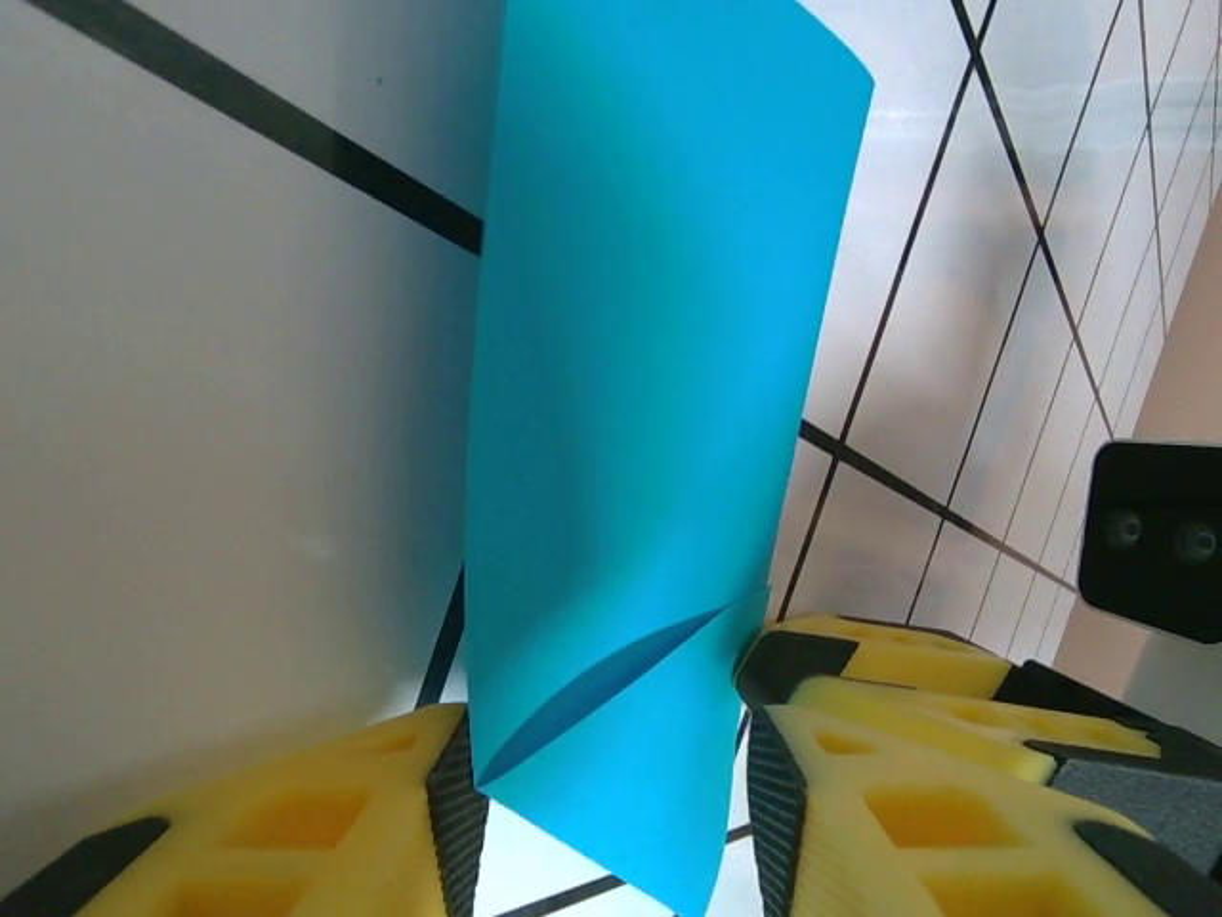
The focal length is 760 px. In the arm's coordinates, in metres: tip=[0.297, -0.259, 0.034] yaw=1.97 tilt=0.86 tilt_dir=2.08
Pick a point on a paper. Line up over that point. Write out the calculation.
Paper: at (680, 134)
Where the gripper would land: (511, 673)
Error right in the picture ~ 0.034 m
Error up in the picture ~ 0.070 m
Picture right, in the arm's axes = (cos(yaw), sin(yaw)) = (cos(1.97), sin(1.97)) = (-0.389, 0.921)
Picture up, in the arm's axes = (-sin(yaw), cos(yaw)) = (-0.921, -0.389)
Move = error right * picture right + error up * picture up = 0.034 * (-0.389, 0.921) + 0.070 * (-0.921, -0.389) = (-0.078, 0.004) m
New position = tip + move = (0.297, -0.259) + (-0.078, 0.004) = (0.219, -0.255) m
Distance to move = sqrt((-0.078)**2 + 0.004**2) = 0.078 m
Lined up before moving (within 0.02 m)? 0.078 >= 0.02, so no
